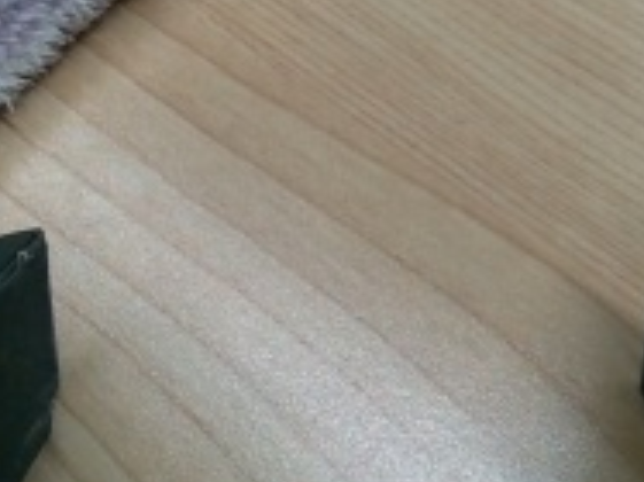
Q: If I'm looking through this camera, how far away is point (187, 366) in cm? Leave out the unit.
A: 10.4
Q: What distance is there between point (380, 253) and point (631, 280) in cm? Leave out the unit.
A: 3.7
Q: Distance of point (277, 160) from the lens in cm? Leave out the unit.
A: 12.0
